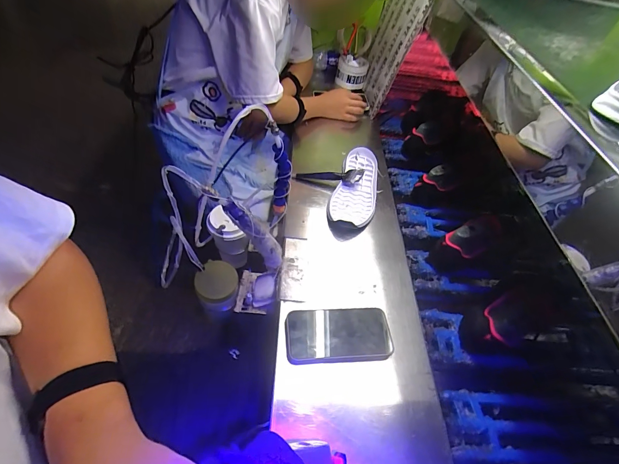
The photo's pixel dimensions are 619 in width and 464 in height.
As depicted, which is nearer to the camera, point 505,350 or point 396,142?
point 505,350

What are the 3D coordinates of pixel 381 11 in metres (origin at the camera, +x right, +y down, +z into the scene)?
(0.221, -0.677, 1.006)

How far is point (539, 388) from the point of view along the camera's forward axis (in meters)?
0.563

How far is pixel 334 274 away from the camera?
23.34 inches

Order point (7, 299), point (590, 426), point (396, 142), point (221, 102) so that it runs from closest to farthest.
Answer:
point (7, 299) → point (590, 426) → point (221, 102) → point (396, 142)

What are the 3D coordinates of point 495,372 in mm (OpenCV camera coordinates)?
(326, 245, 572)

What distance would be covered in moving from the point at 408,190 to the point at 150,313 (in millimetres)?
1190

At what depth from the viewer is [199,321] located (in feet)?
4.377

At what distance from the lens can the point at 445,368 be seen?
55.4 centimetres

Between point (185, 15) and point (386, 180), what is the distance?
2.039 feet

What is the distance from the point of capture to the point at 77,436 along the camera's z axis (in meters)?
0.264

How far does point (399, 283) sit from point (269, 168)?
1.852ft

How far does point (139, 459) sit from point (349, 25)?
1.143m

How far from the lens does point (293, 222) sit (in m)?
0.668

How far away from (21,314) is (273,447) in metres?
0.266

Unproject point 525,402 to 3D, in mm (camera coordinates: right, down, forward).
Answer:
(357, 283, 541)

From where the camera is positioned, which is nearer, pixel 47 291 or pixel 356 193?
pixel 47 291

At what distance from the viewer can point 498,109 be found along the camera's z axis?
967 millimetres

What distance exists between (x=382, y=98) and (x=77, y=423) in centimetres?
98.5

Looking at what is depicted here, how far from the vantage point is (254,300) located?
58.9 centimetres

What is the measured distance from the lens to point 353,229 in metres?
0.666

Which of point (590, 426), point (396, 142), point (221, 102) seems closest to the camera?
point (590, 426)
